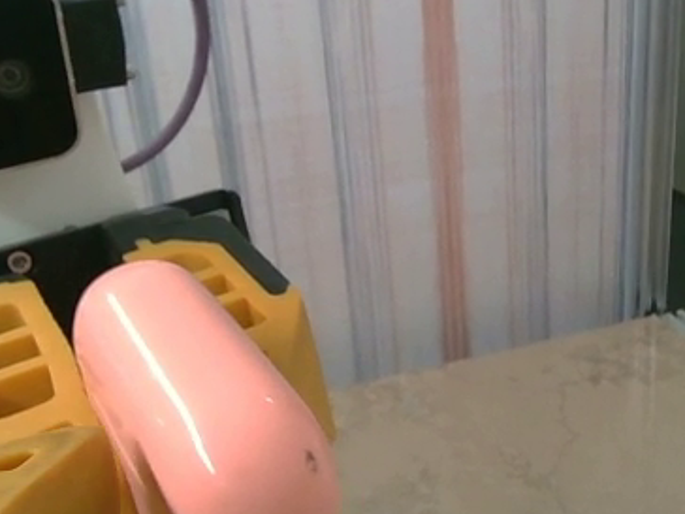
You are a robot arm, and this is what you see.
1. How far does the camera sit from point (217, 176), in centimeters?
Point (217, 176) sits about 75.6 cm away.
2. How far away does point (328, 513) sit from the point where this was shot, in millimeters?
96 mm from the camera.
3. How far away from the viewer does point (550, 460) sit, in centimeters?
Somewhere near 65.0 cm.
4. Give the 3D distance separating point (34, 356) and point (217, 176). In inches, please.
About 24.7 in apart.
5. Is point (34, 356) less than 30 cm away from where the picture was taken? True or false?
true
